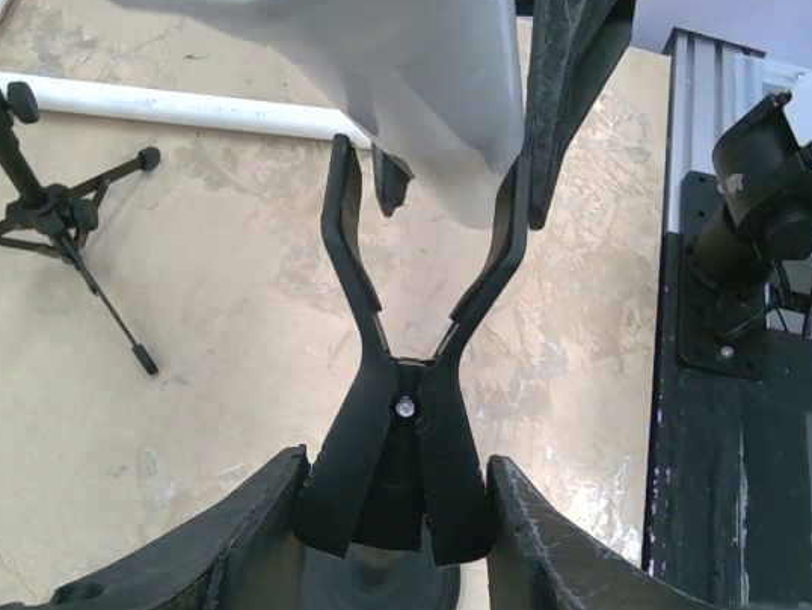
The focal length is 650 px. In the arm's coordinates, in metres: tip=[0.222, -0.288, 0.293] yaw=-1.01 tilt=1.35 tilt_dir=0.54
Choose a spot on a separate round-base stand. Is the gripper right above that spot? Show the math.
Separate round-base stand: pixel (378, 595)
Going straight down, the gripper lands at: (399, 466)
Gap right in the picture ≈ -0.005 m
Gap up in the picture ≈ 0.013 m (measured in the arm's xy plane; from this camera angle, the point appears below the landing spot)
Picture right, in the arm's axes = (cos(yaw), sin(yaw)) = (cos(-1.01), sin(-1.01)) = (0.532, -0.847)
Picture up, in the arm's axes = (-sin(yaw), cos(yaw)) = (0.847, 0.532)
Move = gap right × picture right + gap up × picture up = -0.005 × (0.532, -0.847) + 0.013 × (0.847, 0.532) = (0.008, 0.011) m
New position = tip + move = (0.222, -0.288) + (0.008, 0.011) = (0.230, -0.277) m
Distance to move = √(0.008² + 0.011²) = 0.014 m
Lined up (within 0.02 m)? 0.014 < 0.02, so yes
